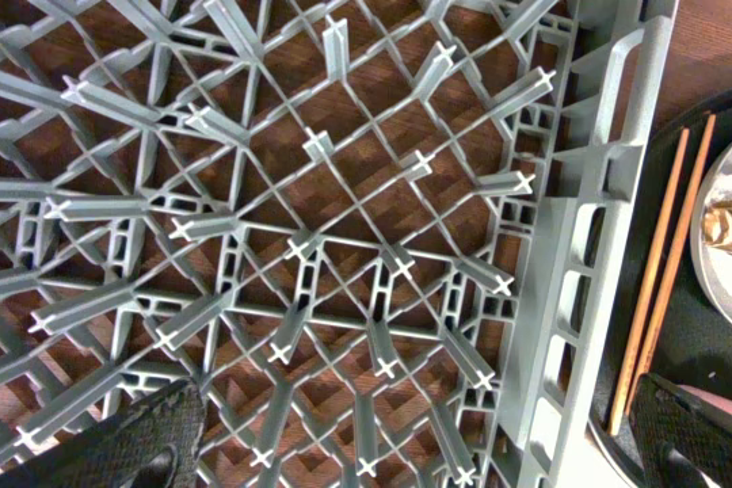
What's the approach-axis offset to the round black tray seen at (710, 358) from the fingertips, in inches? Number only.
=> 8.3
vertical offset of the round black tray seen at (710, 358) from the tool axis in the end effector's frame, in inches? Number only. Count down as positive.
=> 6.6
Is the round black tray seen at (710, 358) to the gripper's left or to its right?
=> right
